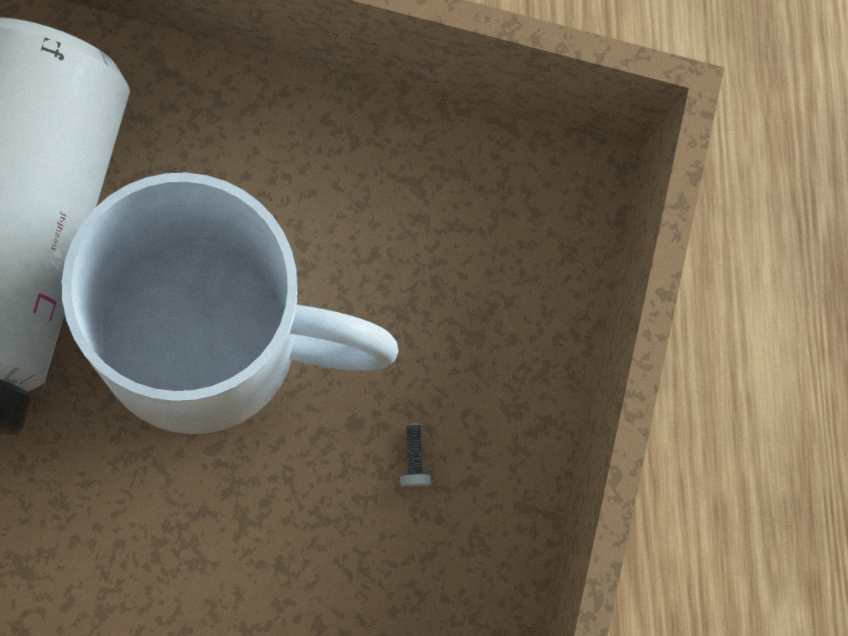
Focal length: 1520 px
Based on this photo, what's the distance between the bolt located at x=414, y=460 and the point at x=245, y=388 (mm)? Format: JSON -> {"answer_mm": 91}
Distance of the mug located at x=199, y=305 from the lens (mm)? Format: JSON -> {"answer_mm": 569}
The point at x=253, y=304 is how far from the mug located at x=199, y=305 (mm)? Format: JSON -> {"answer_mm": 20}
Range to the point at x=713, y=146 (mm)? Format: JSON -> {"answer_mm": 608}
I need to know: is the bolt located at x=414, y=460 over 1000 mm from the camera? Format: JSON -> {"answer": false}
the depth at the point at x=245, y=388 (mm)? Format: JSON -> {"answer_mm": 495}
